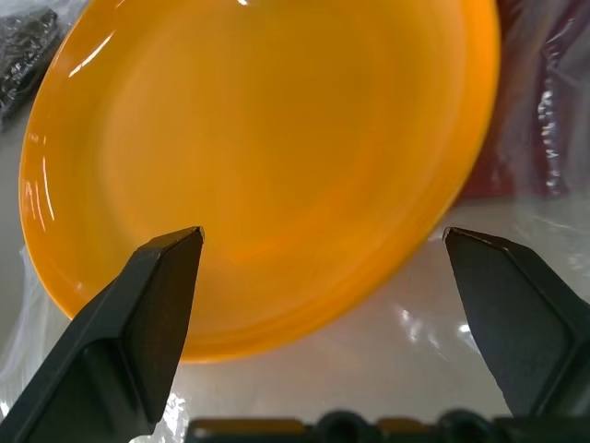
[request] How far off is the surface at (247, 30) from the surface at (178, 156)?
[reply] Somewhere around 2.8 inches.
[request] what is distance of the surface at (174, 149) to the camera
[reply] Its depth is about 7.0 inches.
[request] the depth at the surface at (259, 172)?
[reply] 5.9 inches.
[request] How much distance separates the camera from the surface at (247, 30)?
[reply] About 7.0 inches.
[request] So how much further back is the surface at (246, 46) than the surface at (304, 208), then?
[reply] 1.2 inches more distance.
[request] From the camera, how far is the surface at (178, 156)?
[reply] 6.9 inches from the camera.
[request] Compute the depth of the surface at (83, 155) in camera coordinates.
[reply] Depth: 7.8 inches.
